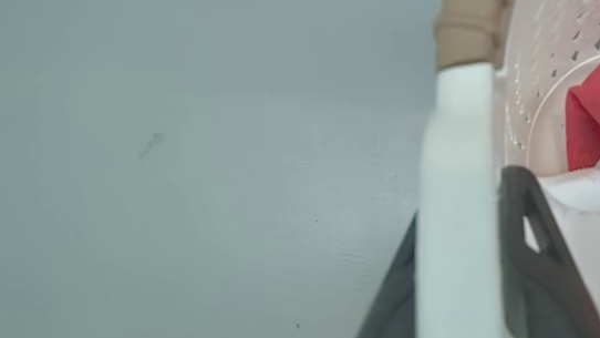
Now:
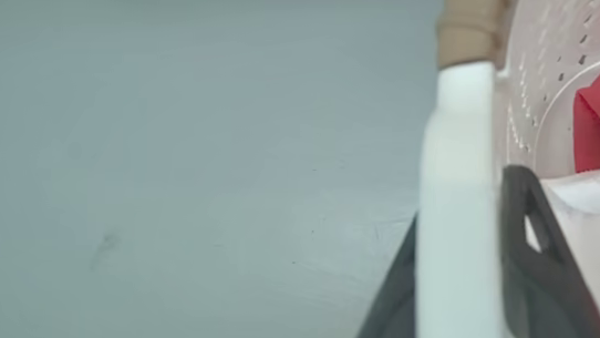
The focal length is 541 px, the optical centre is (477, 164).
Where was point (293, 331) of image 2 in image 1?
[255, 217]
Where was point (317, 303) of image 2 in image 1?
[277, 191]
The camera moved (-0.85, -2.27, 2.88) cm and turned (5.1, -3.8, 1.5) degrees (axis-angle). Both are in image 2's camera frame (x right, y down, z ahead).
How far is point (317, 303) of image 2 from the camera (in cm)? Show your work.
Match in image 1: (277, 191)
Lens distortion: small
Without the rotation = (277, 191) rotated by (-5.1, 3.8, -1.5) degrees = (317, 243)
Disparity in y = 243 - 303 = -60 px
Pixels from centre = 243 - 164 = 79 px
Depth = (focal length × move down - pixels from centre × move ahead) / disparity = (541 × (-2.27) - 79 × 2.88) / (-60) = (-1228.07 - 227.52) / (-60) = -1455.59 / (-60) = 24.3 cm
